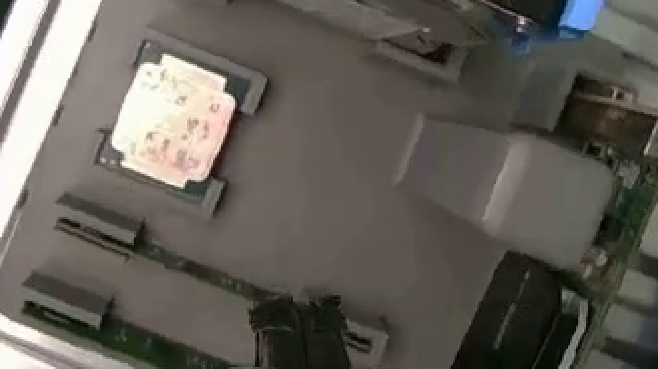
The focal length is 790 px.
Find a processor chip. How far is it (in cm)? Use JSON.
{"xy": [170, 128], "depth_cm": 32.0}
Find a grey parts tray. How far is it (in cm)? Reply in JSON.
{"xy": [308, 216], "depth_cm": 33.5}
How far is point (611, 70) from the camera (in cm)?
34.2
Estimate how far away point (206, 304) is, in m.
0.334
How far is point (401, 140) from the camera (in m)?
0.336
